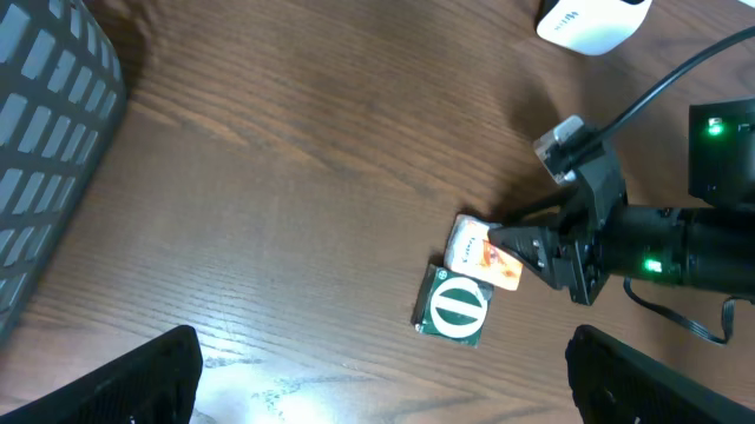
the green packet at x=454, y=298 side-to-side offset - 7 cm to the right
measured depth of the green packet at x=454, y=298 - 35 cm
